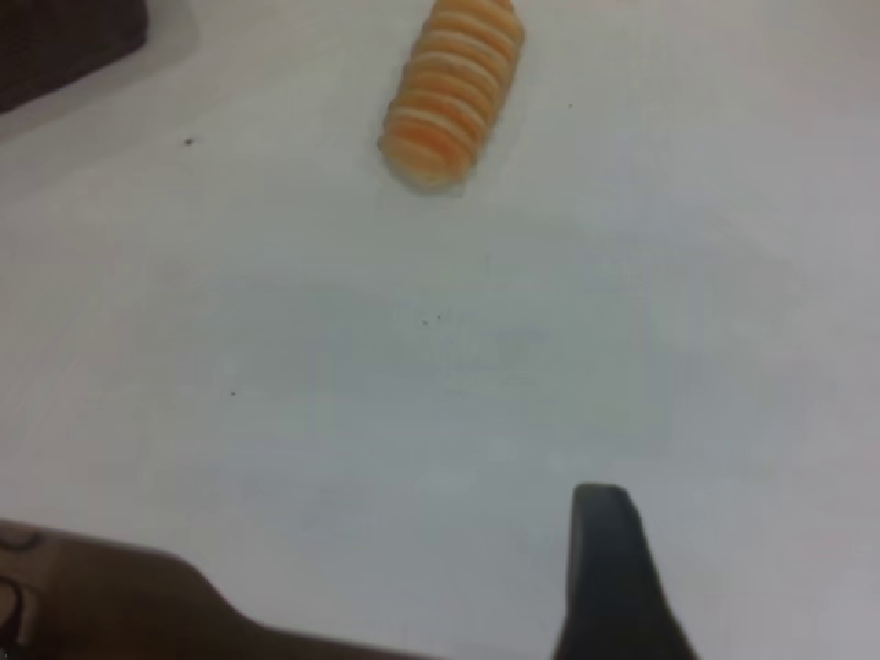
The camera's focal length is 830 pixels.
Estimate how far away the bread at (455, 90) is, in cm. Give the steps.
Actual size ≈ 6.3 cm
Endpoints: (404, 68), (500, 110)
Size in the image = √((500 − 404)² + (110 − 68)²) = 105 px
Depth = focal length × actual size ÷ size in the image = 830 × 6.3 ÷ 105 = 49.8 cm
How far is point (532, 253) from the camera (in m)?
0.495
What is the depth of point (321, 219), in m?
0.502
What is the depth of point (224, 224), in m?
0.498
